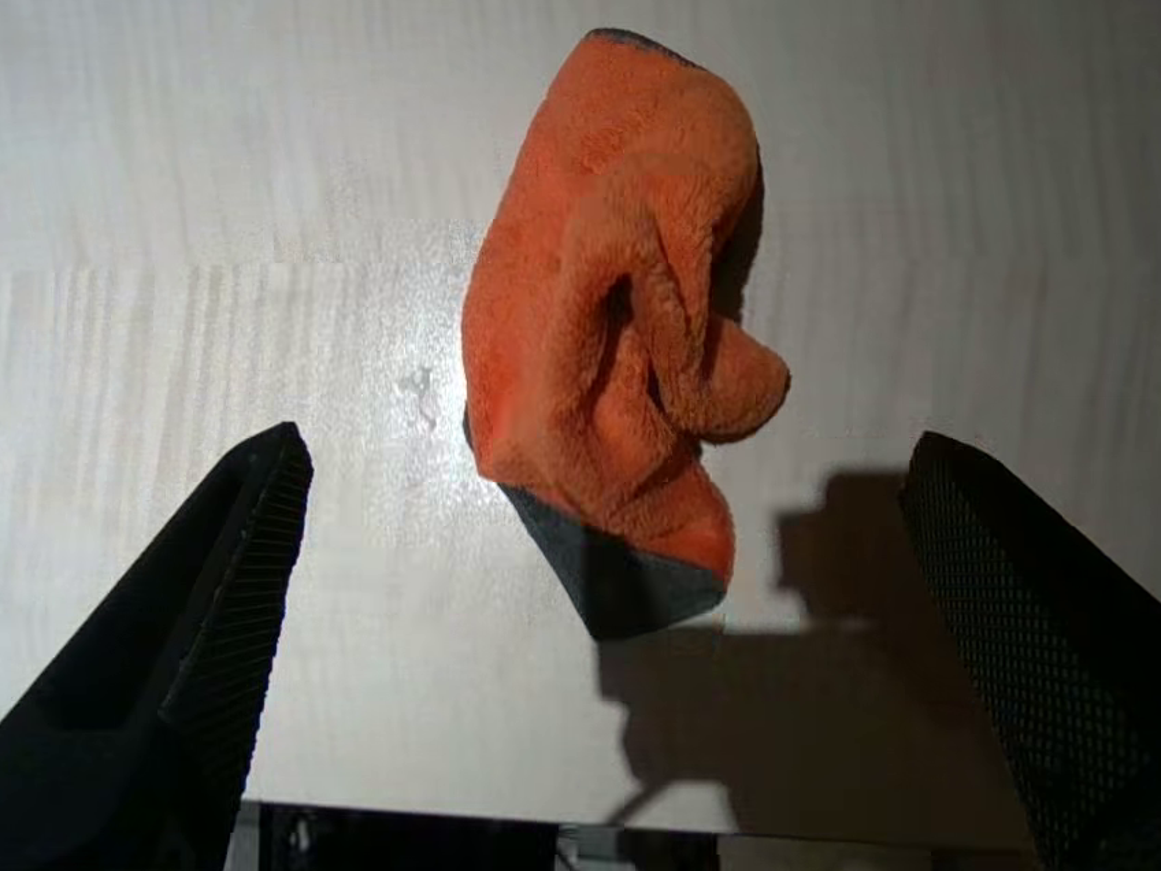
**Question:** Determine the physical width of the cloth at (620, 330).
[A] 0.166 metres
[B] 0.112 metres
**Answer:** B

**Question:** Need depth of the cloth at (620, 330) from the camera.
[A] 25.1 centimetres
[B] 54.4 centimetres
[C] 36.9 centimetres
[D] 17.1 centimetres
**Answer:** A

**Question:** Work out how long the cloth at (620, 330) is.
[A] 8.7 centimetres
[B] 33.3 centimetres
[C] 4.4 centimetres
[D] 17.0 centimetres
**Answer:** D

